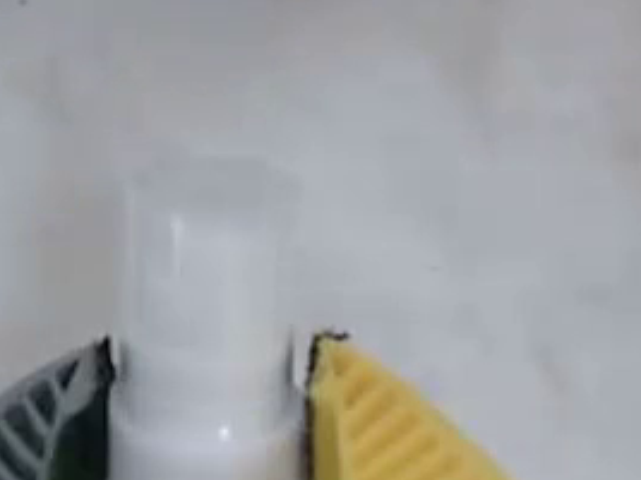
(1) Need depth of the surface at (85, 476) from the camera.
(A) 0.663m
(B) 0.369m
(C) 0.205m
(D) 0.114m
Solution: D
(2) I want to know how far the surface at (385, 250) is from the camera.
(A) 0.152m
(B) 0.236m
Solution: A
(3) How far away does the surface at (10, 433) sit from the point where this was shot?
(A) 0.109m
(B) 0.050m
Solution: A
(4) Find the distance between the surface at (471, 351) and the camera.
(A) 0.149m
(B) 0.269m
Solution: A
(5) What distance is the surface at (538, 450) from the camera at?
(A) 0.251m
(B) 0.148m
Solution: B
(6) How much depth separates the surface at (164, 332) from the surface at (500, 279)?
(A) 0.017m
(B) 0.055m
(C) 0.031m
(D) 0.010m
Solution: C
